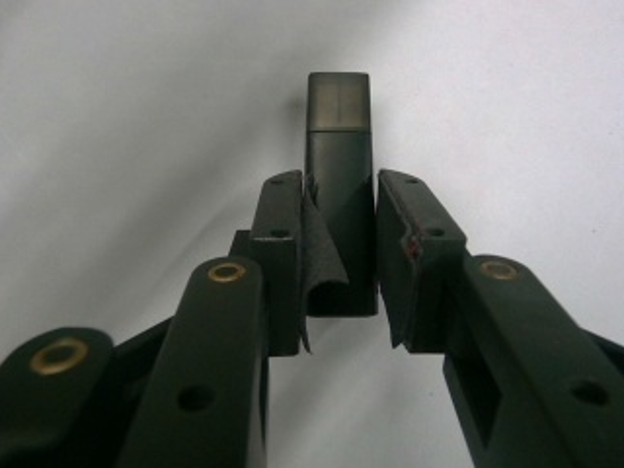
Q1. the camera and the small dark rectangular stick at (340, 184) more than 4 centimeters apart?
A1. Yes

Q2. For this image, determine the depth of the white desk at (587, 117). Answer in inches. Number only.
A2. 5.0

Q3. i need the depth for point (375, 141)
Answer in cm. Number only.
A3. 12.2

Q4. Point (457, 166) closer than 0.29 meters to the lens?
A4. Yes

